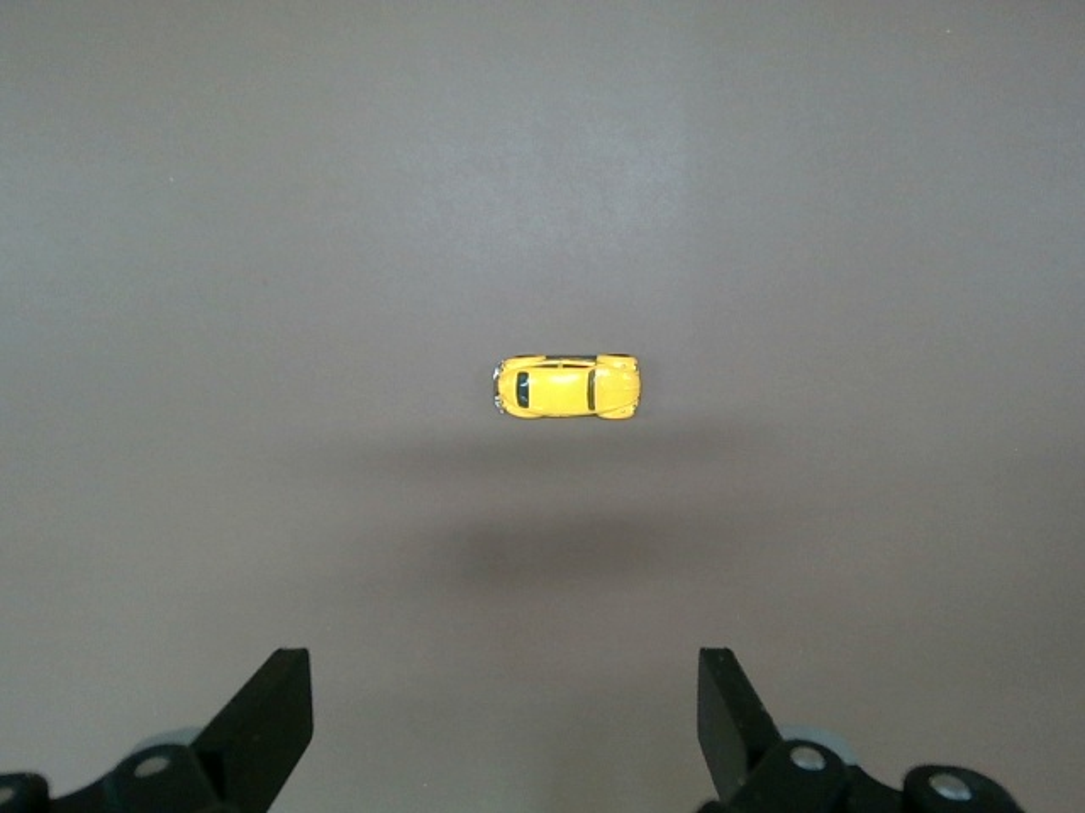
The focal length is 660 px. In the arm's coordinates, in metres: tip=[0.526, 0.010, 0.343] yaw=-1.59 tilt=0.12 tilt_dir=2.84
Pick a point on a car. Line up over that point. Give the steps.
Car: at (533, 385)
Spot straight below the gripper: (548, 409)
Error right in the picture ≈ -0.010 m
Error up in the picture ≈ 0.018 m
Picture right, in the arm's axes = (cos(yaw), sin(yaw)) = (cos(-1.59), sin(-1.59)) = (-0.019, -1.000)
Picture up, in the arm's axes = (-sin(yaw), cos(yaw)) = (1.000, -0.019)
Move = error right × picture right + error up × picture up = -0.010 × (-0.019, -1.000) + 0.018 × (1.000, -0.019) = (0.018, 0.010) m
New position = tip + move = (0.526, 0.010) + (0.018, 0.010) = (0.544, 0.020) m
Distance to move = √(0.018² + 0.010²) = 0.021 m
Lined up before the move (within 0.02 m)? 0.021 ≥ 0.02, so no
